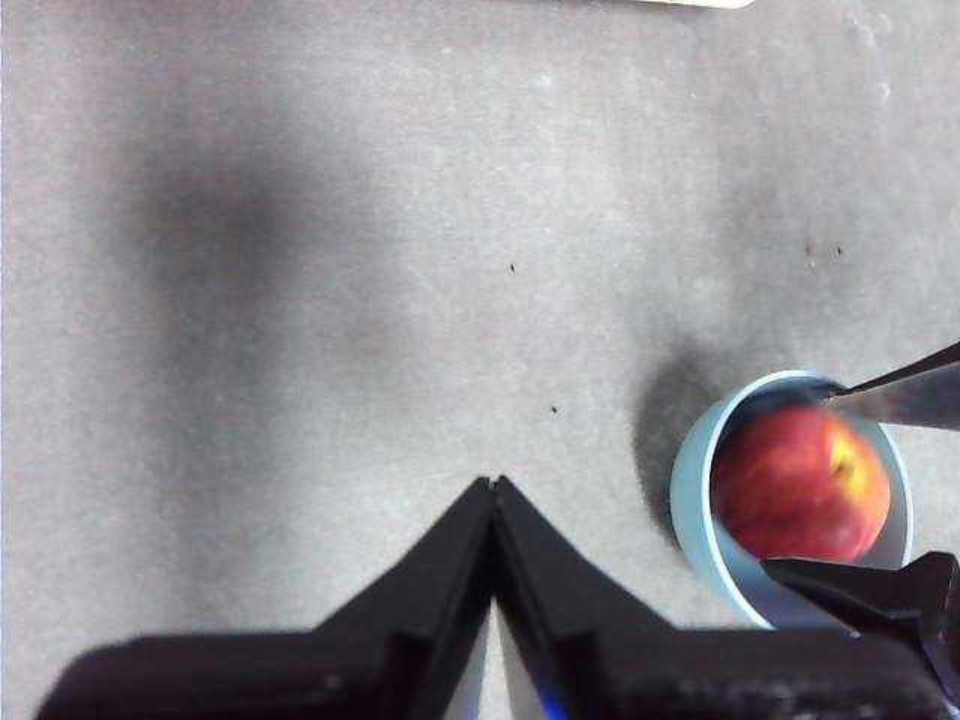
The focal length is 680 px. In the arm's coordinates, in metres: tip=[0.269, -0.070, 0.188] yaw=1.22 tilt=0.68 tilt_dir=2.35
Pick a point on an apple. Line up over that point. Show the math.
Apple: at (798, 480)
Where the gripper would land: (355, 529)
Offset right in the image ≈ 0.179 m
Offset up in the image ≈ 0.020 m
Image right, in the arm's axes = (cos(yaw), sin(yaw)) = (cos(1.22), sin(1.22)) = (0.344, 0.939)
Image up, in the arm's axes = (-sin(yaw), cos(yaw)) = (-0.939, 0.344)
Move = offset right × image right + offset up × image up = 0.179 × (0.344, 0.939) + 0.020 × (-0.939, 0.344) = (0.043, 0.175) m
Goal = tip + move = (0.269, -0.070) + (0.043, 0.175) = (0.312, 0.105) m
Distance to move = √(0.043² + 0.175²) = 0.180 m
Already lined up (within 0.02 m)? 0.180 ≥ 0.02, so no
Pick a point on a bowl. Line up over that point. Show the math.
Bowl: at (731, 570)
Where the gripper would land: (355, 529)
Offset right in the image ≈ 0.166 m
Offset up in the image ≈ -0.019 m
Image right, in the arm's axes = (cos(yaw), sin(yaw)) = (cos(1.22), sin(1.22)) = (0.344, 0.939)
Image up, in the arm's axes = (-sin(yaw), cos(yaw)) = (-0.939, 0.344)
Move = offset right × image right + offset up × image up = 0.166 × (0.344, 0.939) + (-0.019) × (-0.939, 0.344) = (0.075, 0.149) m
Goal = tip + move = (0.269, -0.070) + (0.075, 0.149) = (0.344, 0.079) m
Distance to move = √(0.075² + 0.149²) = 0.167 m
Already lined up (within 0.02 m)? 0.167 ≥ 0.02, so no
